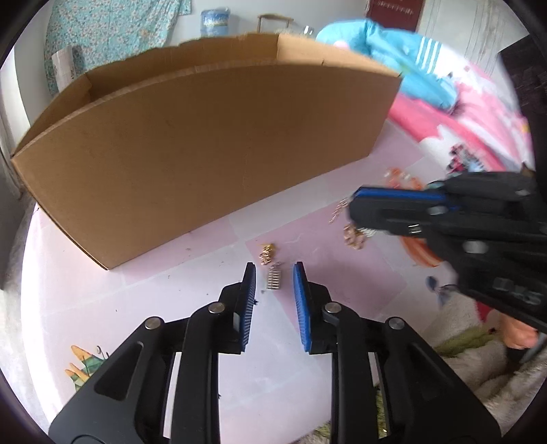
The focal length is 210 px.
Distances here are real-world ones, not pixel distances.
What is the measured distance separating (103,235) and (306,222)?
15.0 cm

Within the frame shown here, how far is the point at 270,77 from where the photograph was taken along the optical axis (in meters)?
0.09

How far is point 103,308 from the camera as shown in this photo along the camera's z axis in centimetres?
10.5

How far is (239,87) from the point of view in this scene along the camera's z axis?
84 millimetres

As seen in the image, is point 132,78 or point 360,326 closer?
point 360,326

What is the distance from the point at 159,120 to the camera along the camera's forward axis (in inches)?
2.92

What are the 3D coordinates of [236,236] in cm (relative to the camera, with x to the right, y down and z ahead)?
(-2.9, 1.3, 15.5)

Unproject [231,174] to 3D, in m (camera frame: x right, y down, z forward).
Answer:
(-0.028, -0.028, 0.131)

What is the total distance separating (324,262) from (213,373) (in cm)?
11.7

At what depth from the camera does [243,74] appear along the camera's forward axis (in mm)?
79

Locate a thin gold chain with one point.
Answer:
[354, 235]

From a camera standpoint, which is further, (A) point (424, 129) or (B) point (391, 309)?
(A) point (424, 129)

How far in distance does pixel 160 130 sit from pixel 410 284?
0.20 metres

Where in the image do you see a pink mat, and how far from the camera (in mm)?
(170, 307), 118 mm

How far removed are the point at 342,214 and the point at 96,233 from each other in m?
0.19

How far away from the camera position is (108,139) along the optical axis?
0.06 m

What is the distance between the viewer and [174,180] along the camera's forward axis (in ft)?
0.35

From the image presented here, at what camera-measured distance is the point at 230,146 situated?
11.2cm

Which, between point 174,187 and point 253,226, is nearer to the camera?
point 174,187
